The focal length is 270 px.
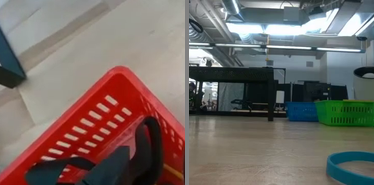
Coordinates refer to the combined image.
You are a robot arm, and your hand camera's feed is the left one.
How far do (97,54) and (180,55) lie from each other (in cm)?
6.8

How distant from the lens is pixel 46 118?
0.769 ft

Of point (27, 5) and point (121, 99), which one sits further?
point (27, 5)

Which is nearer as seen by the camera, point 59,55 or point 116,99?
point 116,99

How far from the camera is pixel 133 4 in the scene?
8.90 inches

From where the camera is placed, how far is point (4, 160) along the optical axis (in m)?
0.242

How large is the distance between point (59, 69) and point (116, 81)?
92 mm

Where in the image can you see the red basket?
(86, 129)

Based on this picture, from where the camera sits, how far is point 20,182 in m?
0.177

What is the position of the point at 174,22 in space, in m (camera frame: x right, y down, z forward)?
(0.064, -0.055, 0.208)

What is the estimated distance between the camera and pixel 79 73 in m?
0.232

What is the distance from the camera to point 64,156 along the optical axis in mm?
187

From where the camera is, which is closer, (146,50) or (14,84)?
(146,50)

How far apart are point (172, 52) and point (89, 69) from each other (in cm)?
6.9

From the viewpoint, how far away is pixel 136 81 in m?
0.148

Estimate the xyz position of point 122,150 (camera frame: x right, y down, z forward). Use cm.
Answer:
(1.1, 2.1, 9.9)

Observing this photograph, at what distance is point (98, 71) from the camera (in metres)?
0.225

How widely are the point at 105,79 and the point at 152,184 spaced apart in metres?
0.066
